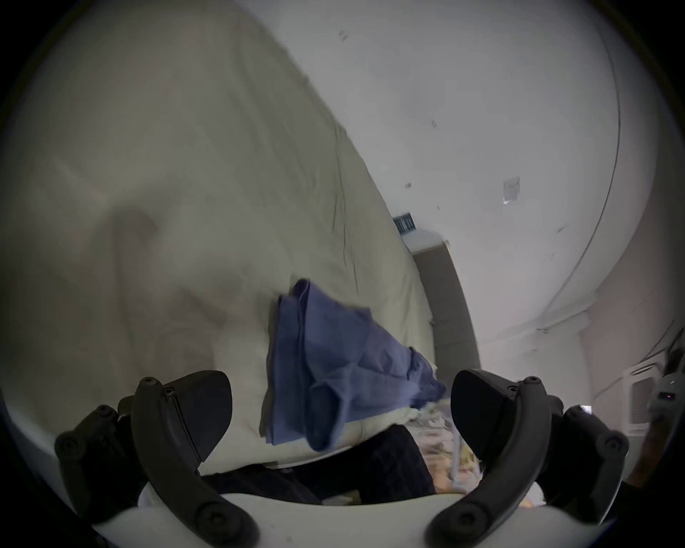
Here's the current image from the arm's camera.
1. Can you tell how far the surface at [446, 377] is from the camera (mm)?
986 mm
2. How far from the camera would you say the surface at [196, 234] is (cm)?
12.6 cm
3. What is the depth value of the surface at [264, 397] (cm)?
13.8 cm
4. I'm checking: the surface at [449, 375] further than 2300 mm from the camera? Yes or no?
no
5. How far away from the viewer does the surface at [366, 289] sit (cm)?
41.2 cm
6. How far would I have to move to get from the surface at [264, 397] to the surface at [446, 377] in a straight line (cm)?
119.2 cm
